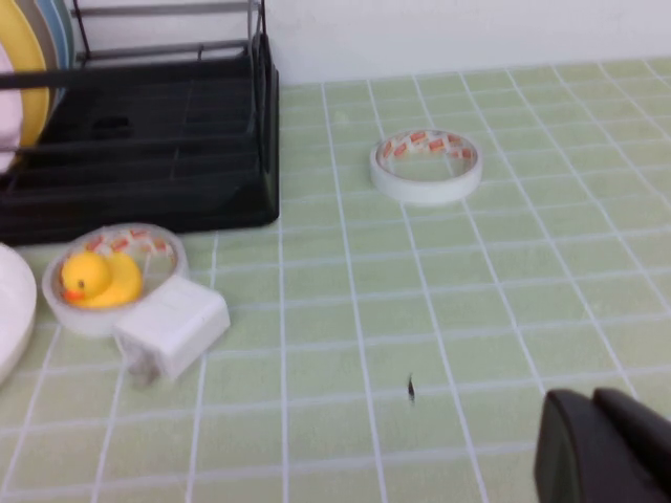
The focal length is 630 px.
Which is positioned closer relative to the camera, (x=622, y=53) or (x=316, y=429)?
(x=316, y=429)

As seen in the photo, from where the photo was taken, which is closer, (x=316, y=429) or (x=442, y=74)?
(x=316, y=429)

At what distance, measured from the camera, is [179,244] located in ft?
1.478

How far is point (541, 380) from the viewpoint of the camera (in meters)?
0.371

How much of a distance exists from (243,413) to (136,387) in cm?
6.7

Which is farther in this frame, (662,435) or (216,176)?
(216,176)

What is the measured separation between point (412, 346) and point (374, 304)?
0.140ft

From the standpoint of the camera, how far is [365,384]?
1.219 feet

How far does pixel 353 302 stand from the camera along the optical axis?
0.422 meters

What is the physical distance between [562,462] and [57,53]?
20.09 inches

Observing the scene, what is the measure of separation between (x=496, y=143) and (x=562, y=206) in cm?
10.1

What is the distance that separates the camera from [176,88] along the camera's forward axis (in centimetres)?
63.0

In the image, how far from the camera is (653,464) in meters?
0.091

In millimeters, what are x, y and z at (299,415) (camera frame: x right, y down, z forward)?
(-19, 84, 356)

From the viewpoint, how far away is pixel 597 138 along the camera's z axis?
1.849 ft

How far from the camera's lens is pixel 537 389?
367 mm

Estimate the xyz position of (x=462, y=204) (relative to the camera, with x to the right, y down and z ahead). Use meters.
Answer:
(0.101, -0.048, 0.498)
